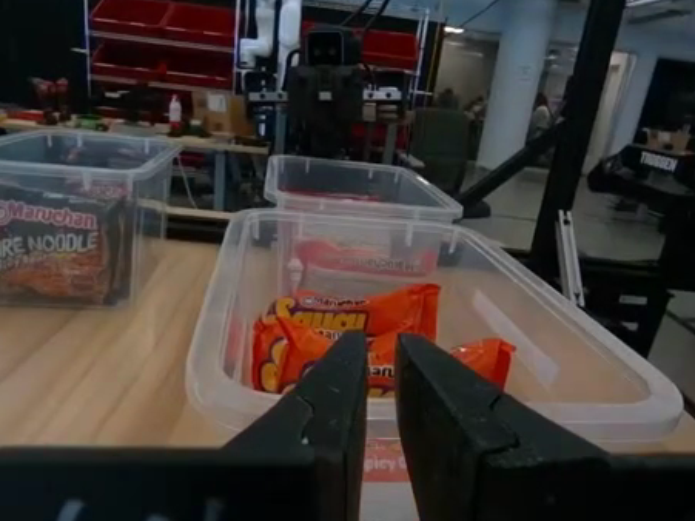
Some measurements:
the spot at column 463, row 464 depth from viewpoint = 7cm.
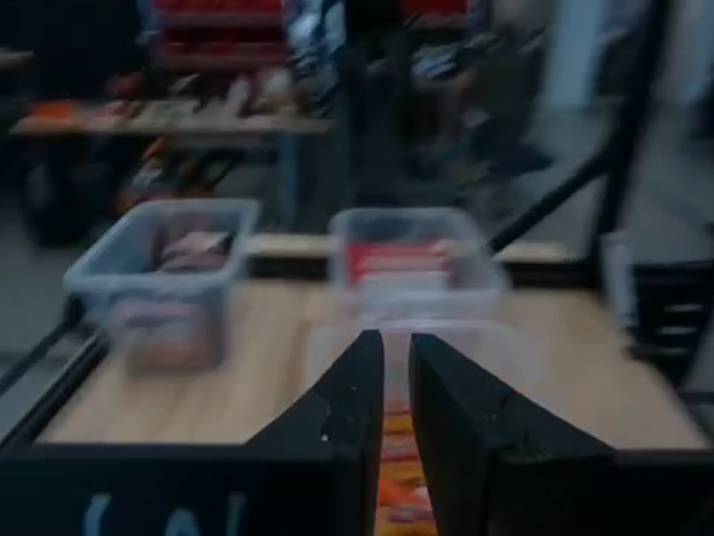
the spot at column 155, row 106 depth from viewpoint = 315cm.
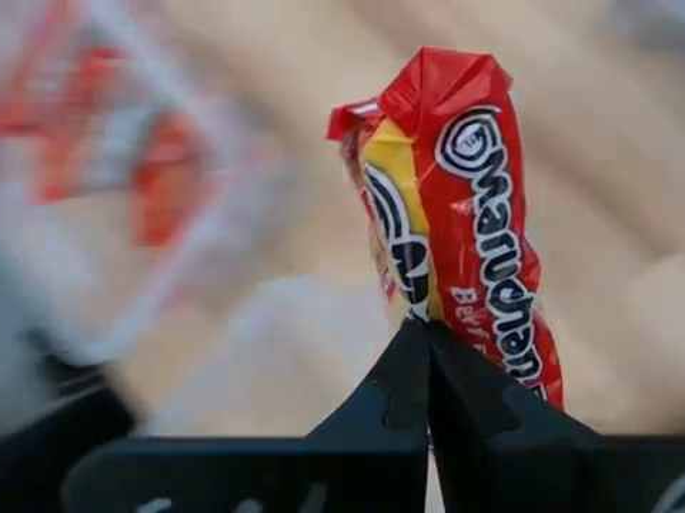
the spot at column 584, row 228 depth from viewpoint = 31cm.
